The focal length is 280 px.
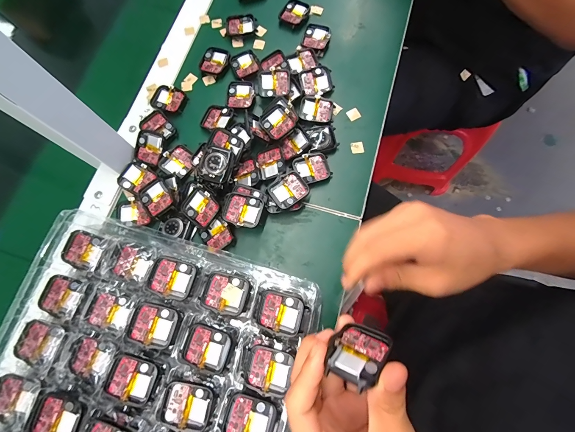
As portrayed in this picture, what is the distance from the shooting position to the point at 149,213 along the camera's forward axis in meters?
0.334

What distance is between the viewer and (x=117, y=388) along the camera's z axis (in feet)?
0.837

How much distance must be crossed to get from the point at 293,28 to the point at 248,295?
38.4 cm

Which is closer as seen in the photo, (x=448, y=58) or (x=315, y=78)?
(x=315, y=78)

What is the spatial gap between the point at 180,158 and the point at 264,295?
0.208m

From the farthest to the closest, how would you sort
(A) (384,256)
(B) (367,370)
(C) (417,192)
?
(C) (417,192)
(A) (384,256)
(B) (367,370)

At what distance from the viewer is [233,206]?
321 mm

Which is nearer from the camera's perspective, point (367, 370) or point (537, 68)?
point (367, 370)

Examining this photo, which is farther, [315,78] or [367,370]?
[315,78]

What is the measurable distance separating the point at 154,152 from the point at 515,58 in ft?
2.201

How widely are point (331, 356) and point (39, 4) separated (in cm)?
124.1

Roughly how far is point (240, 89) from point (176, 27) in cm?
16.0

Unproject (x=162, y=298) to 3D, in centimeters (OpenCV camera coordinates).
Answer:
(-12.3, 8.1, 27.7)

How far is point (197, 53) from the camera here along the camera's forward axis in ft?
1.344

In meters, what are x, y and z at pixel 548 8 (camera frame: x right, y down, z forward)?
(0.344, -0.273, 0.370)

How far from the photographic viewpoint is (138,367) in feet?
0.859

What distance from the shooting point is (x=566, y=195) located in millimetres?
1213

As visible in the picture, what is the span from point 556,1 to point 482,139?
2.146ft

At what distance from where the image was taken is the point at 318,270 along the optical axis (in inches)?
12.78

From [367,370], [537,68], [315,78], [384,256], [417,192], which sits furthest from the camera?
[417,192]

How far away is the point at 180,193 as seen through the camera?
0.337m

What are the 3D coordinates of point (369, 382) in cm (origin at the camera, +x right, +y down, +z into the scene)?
(4.9, 10.1, 17.0)

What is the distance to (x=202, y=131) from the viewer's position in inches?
15.04
